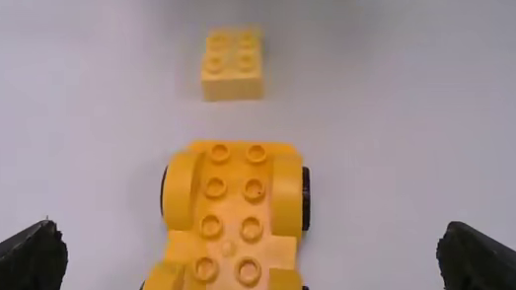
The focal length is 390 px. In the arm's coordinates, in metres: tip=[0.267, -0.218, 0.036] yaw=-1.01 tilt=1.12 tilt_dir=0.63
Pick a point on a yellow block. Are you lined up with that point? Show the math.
Yellow block: pixel (233, 66)
Going straight down, the gripper lands at: (268, 286)
Offset right in the picture ≈ -0.014 m
Offset up in the picture ≈ 0.109 m
Picture right, in the arm's axes = (cos(yaw), sin(yaw)) = (cos(-1.01), sin(-1.01)) = (0.532, -0.847)
Picture up, in the arm's axes = (-sin(yaw), cos(yaw)) = (0.847, 0.532)
Move = offset right × picture right + offset up × picture up = -0.014 × (0.532, -0.847) + 0.109 × (0.847, 0.532) = (0.085, 0.070) m
New position = tip + move = (0.267, -0.218) + (0.085, 0.070) = (0.352, -0.148) m
Distance to move = √(0.085² + 0.070²) = 0.110 m
Lined up (within 0.02 m)? 0.110 ≥ 0.02, so no
